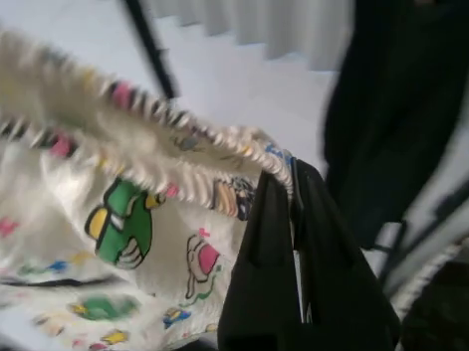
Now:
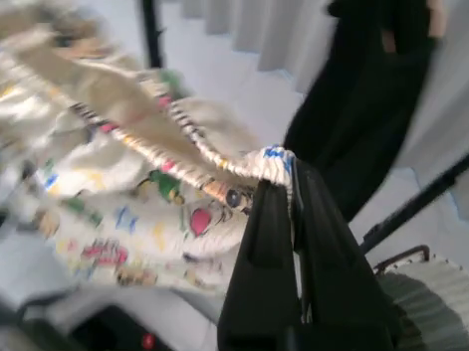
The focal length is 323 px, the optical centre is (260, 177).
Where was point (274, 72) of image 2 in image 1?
[284, 56]
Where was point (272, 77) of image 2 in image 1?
[284, 61]
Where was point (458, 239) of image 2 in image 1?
out of view
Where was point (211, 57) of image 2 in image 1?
[218, 58]
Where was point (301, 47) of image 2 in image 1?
[306, 21]
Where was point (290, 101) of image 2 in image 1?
[310, 81]
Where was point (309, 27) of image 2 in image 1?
out of view
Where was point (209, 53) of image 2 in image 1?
[215, 55]
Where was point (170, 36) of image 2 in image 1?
[173, 49]
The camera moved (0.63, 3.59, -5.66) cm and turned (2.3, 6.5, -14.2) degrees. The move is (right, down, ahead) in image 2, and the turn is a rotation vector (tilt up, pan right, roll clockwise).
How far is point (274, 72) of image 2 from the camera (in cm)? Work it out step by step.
Match in image 1: (284, 56)
Lens distortion: small
Corrected for the turn = (284, 56) rotated by (-2.3, -6.5, 14.2) degrees = (274, 76)
Shift in y = 76 - 72 = 4 px, too small to triangulate
Estimated depth ~ 163.8 cm
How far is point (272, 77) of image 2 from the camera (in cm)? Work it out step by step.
Match in image 1: (284, 61)
Lens distortion: small
Corrected for the turn = (284, 61) rotated by (-2.3, -6.5, 14.2) degrees = (273, 81)
Shift in y = 81 - 77 = 4 px, too small to triangulate
Estimated depth ~ 161.9 cm
